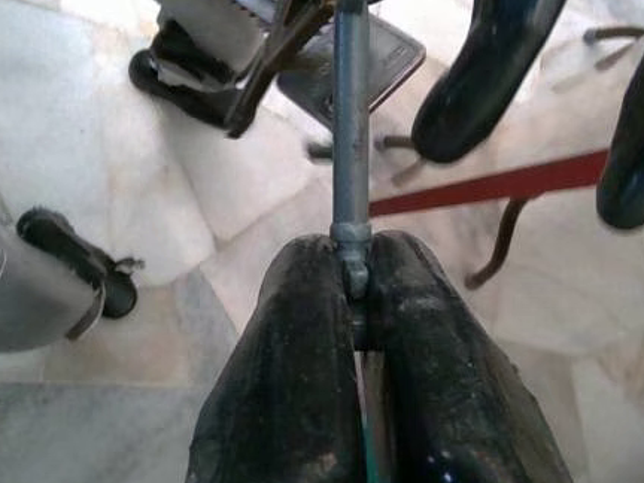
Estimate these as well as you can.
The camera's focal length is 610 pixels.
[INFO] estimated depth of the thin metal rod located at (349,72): 10.1 cm
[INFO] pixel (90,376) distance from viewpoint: 80.3 cm
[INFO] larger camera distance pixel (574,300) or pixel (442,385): pixel (574,300)
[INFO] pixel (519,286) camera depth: 95.0 cm
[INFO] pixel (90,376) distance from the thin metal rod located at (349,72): 79.5 cm
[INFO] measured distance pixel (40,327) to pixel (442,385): 41.5 cm
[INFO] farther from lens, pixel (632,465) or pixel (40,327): pixel (632,465)
